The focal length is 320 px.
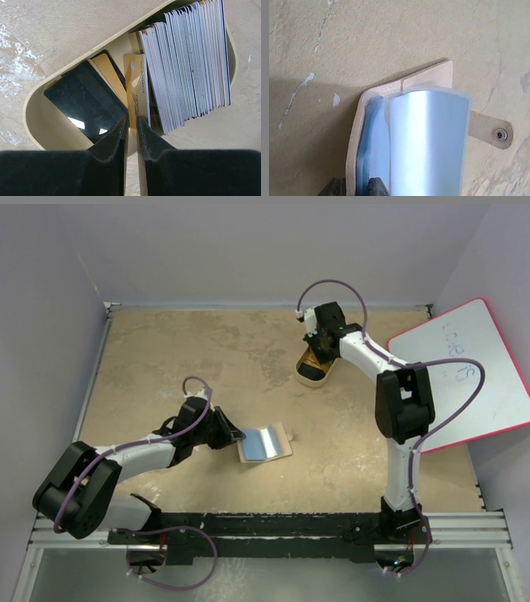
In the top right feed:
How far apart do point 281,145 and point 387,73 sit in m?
0.076

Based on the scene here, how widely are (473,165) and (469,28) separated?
14.3 cm

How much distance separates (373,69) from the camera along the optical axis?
18.2 centimetres

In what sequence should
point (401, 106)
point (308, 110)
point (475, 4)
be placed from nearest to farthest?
point (308, 110), point (401, 106), point (475, 4)

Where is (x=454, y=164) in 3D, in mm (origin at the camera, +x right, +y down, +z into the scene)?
(36, 44, 210)

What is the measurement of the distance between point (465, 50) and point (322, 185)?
0.150 m

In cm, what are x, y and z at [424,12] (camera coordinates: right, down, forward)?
(1.5, -5.2, 20.6)

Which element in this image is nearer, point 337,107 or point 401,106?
point 337,107

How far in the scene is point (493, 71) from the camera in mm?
302

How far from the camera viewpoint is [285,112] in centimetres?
14.5

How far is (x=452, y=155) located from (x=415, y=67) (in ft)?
0.200

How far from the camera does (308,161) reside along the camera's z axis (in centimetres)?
16.1

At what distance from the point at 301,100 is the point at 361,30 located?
48mm

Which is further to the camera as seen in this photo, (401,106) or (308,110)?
(401,106)

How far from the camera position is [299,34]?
0.141m

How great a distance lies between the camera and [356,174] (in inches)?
5.19

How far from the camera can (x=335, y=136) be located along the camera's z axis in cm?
17.1

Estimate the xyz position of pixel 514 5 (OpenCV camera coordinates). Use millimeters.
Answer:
(101, -80, 301)

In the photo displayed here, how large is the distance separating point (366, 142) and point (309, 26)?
0.058 m

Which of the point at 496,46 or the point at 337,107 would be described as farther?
the point at 496,46

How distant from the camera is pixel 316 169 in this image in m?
0.166

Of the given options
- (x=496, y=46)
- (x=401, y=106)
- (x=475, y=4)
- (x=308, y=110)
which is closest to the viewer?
(x=308, y=110)

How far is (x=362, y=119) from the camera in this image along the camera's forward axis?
0.166 metres
